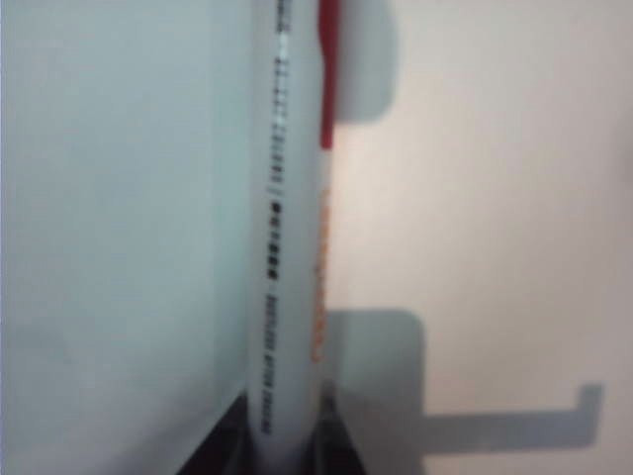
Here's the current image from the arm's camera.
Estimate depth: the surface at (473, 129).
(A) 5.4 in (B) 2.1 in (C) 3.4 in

(C) 3.4 in

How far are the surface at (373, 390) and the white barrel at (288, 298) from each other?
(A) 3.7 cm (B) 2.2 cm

(A) 3.7 cm

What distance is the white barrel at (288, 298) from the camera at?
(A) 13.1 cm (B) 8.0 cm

(B) 8.0 cm

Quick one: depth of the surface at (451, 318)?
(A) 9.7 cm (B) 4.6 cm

(A) 9.7 cm

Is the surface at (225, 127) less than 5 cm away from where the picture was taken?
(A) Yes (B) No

(B) No

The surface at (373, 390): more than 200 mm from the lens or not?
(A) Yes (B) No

(B) No

